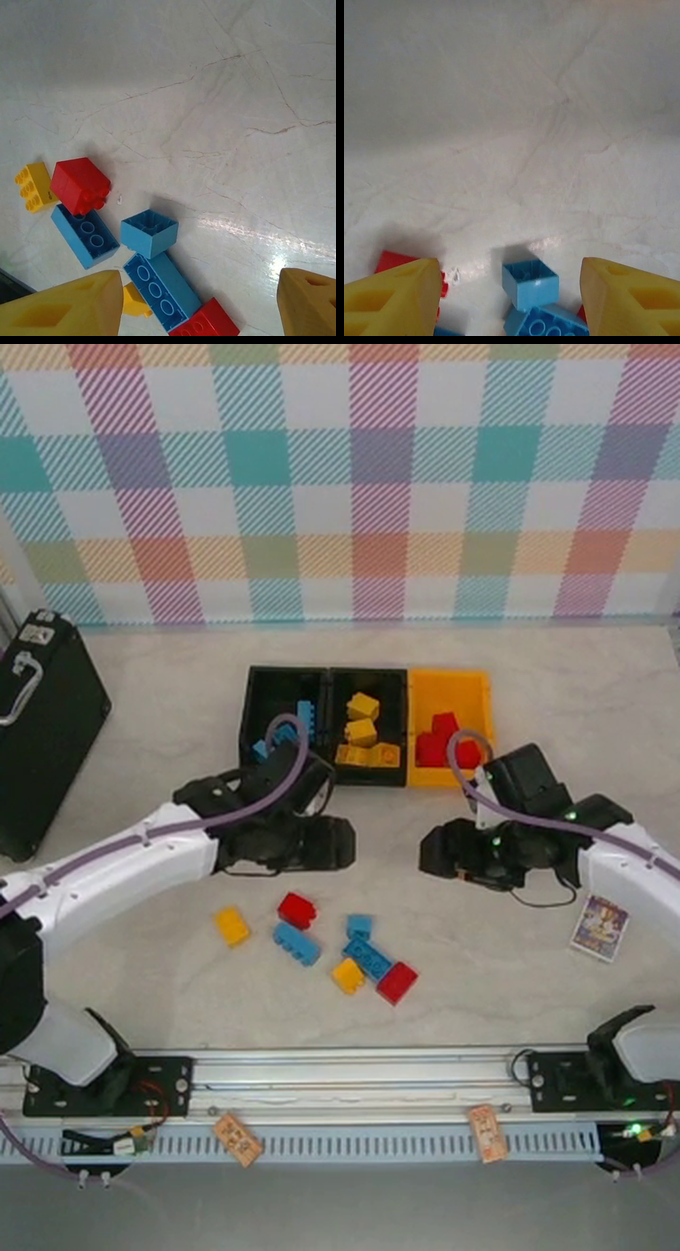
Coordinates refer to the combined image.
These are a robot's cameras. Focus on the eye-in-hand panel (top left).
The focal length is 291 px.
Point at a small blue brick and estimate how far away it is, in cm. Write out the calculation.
Pixel: (150, 232)
Edge pixels: (123, 220), (171, 244)
Apparent size = √((171 − 123)² + (244 − 220)²) = 54 px
Physical size ≈ 4.2 cm
Depth = focal length × physical size ÷ apparent size = 291 × 4.2 ÷ 54 = 22.6 cm
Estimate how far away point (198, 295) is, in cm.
23.3
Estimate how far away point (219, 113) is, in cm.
19.3
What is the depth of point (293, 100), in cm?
16.5
